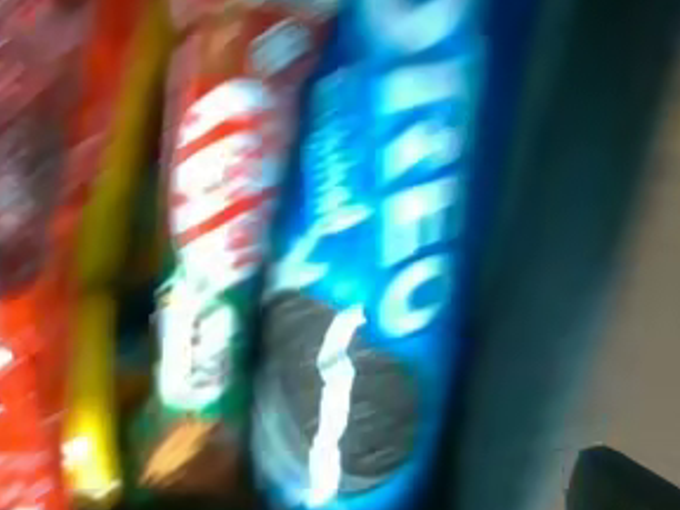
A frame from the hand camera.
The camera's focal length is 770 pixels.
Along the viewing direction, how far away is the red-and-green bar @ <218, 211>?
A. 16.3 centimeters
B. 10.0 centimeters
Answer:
A. 16.3 centimeters
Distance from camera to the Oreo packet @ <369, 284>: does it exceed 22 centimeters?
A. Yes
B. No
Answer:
B. No
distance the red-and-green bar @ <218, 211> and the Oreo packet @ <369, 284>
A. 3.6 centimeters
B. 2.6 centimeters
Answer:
A. 3.6 centimeters
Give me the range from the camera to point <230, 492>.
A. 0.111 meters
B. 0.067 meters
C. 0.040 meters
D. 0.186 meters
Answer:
D. 0.186 meters
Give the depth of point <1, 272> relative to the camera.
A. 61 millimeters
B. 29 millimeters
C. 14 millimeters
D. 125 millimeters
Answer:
D. 125 millimeters
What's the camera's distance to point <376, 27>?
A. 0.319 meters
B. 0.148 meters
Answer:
B. 0.148 meters
